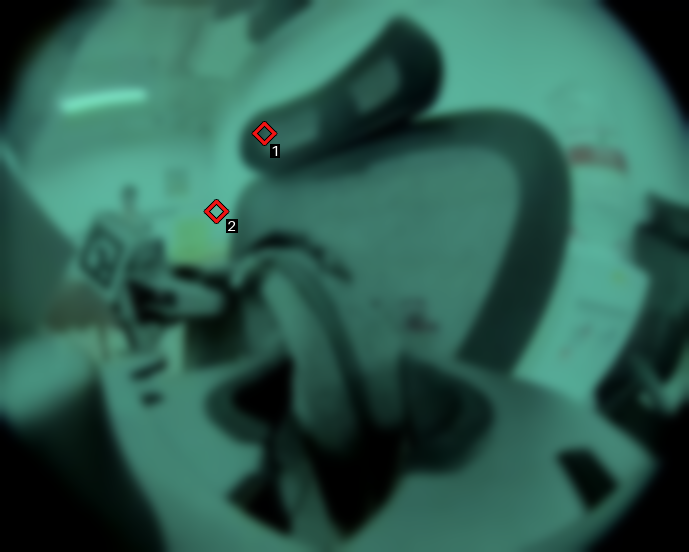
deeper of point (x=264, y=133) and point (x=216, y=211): Point (x=216, y=211)
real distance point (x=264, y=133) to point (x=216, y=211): 2.92 m
